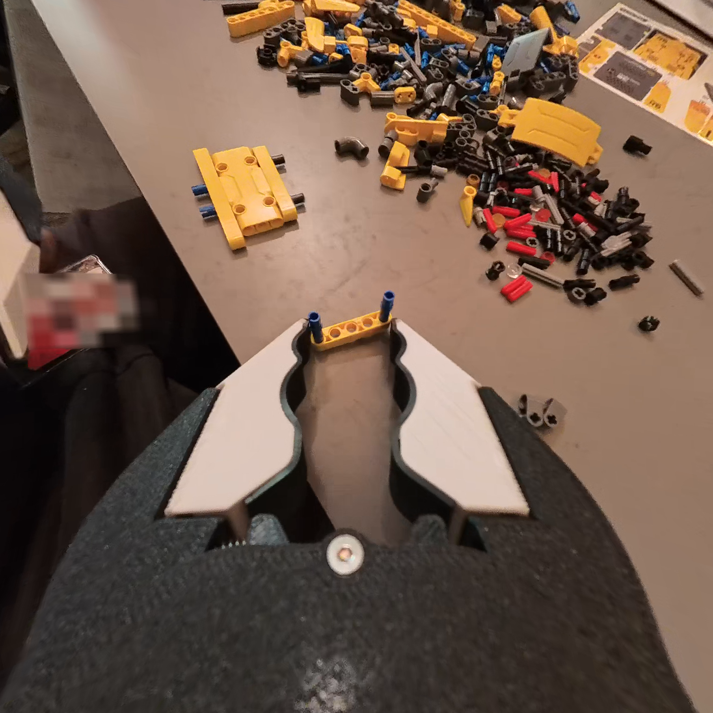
Input: Okay, how far behind the spot at pixel (x=222, y=270) does the spot at pixel (x=124, y=64) sit, in cm? A rough figure will do. Answer in a sentence.
Output: The depth gap between the spot at pixel (x=222, y=270) and the farther spot at pixel (x=124, y=64) is 5cm.
Input: At what distance from the camera does the spot at pixel (x=677, y=224) appear, in cm? A rough figure will do. Answer in a sentence.
Output: The spot at pixel (x=677, y=224) sits 20cm from the camera.
Input: distance from camera to the spot at pixel (x=558, y=211), in cm? A rough figure will do. Answer in a sentence.
Output: In this image, the depth of the spot at pixel (x=558, y=211) is roughly 19cm.
Input: Please tell me whether the spot at pixel (x=271, y=226) or the spot at pixel (x=322, y=49) is farther from the camera. Answer in a sentence.
Output: Checking the spot at pixel (x=271, y=226) against the spot at pixel (x=322, y=49), the farther from the camera turns out to be the spot at pixel (x=322, y=49).
